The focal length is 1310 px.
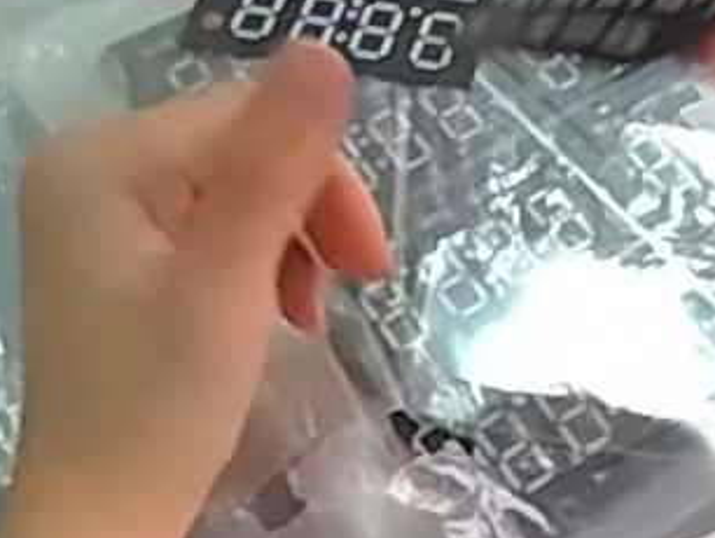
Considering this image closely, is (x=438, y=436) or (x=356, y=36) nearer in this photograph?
(x=438, y=436)

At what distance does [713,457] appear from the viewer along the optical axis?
1.064ft

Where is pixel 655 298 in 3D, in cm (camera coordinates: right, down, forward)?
(8.2, 0.8, 35.4)

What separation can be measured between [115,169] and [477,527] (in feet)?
0.380

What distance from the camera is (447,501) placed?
12.12 inches

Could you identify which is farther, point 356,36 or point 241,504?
point 356,36

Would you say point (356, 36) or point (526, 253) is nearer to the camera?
point (526, 253)

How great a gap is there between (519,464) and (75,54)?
197mm

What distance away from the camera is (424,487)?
309 mm

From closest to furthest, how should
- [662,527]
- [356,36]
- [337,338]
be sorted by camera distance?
1. [662,527]
2. [337,338]
3. [356,36]

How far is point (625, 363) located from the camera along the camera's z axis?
13.51 inches

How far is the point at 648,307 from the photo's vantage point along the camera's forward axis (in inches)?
13.88

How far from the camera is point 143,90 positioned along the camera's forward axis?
408 mm

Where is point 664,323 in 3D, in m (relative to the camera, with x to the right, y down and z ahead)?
(0.083, 0.015, 0.349)

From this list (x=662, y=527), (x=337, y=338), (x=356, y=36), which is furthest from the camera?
(x=356, y=36)

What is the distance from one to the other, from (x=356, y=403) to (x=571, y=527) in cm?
6.5

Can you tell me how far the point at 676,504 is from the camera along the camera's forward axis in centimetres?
31.7

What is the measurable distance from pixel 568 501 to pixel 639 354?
0.169ft

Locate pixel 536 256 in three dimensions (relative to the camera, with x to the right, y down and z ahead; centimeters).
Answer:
(5.0, -0.4, 36.7)

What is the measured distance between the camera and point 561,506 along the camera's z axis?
1.028 ft

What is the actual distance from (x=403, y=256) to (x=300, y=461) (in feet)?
0.228

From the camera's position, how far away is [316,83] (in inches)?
10.24

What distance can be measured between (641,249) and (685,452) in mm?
67
